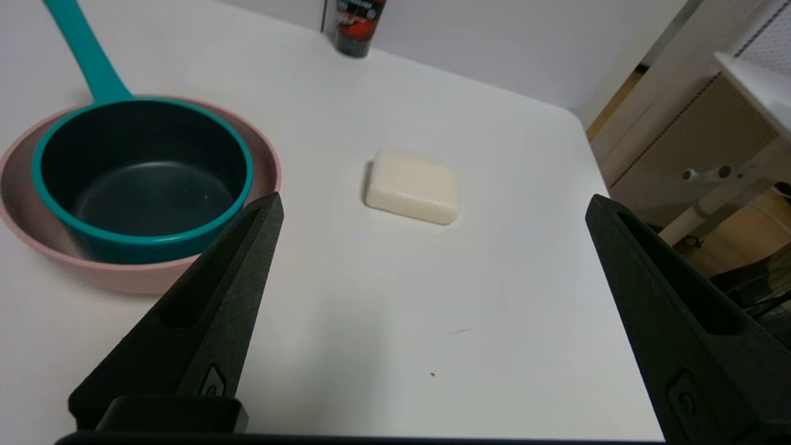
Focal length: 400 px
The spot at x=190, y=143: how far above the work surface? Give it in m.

About 0.050 m.

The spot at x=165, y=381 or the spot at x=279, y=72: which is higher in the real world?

The spot at x=165, y=381.

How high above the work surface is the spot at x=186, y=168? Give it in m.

About 0.028 m.

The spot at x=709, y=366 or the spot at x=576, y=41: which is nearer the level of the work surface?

The spot at x=576, y=41.

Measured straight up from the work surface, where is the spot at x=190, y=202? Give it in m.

About 0.023 m.

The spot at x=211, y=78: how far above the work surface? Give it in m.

About 0.000 m.

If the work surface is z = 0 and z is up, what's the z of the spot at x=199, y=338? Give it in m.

About 0.203 m.

